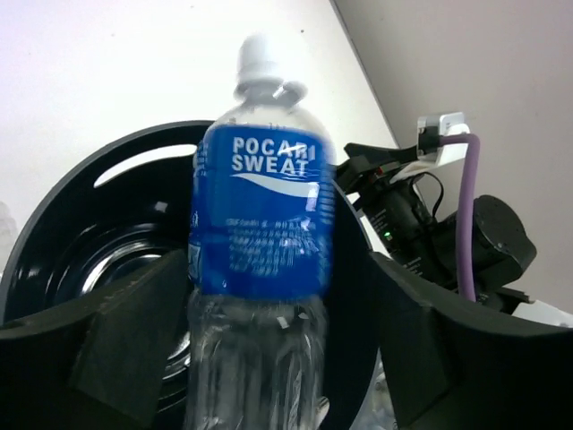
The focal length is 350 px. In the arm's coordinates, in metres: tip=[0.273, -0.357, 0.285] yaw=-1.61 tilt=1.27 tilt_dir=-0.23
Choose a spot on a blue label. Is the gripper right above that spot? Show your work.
Blue label: pixel (263, 202)
Where the gripper would land: (274, 259)
Offset right in the image ≈ -0.019 m
Offset up in the image ≈ 0.013 m
Image right, in the arm's axes = (cos(yaw), sin(yaw)) = (cos(-1.61), sin(-1.61)) = (-0.039, -0.999)
Image up, in the arm's axes = (-sin(yaw), cos(yaw)) = (0.999, -0.039)
Move = offset right × image right + offset up × image up = -0.019 × (-0.039, -0.999) + 0.013 × (0.999, -0.039) = (0.014, 0.018) m
Target = tip + move = (0.273, -0.357) + (0.014, 0.018) = (0.287, -0.339) m
Length of the move = √(0.014² + 0.018²) = 0.023 m
Lined up (within 0.02 m)? 0.023 ≥ 0.02, so no
